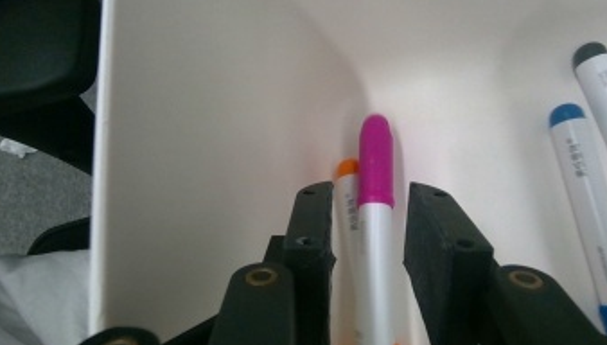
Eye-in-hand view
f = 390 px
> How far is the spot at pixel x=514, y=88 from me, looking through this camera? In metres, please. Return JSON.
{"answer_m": 0.188}
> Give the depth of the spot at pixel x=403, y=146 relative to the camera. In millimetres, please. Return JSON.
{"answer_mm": 198}
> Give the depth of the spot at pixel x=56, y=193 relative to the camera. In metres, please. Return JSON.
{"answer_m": 1.089}
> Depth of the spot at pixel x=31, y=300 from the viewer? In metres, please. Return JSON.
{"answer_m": 0.320}
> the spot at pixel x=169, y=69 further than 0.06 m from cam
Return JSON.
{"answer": true}
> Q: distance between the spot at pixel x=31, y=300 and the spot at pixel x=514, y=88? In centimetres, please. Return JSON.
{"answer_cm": 37.4}
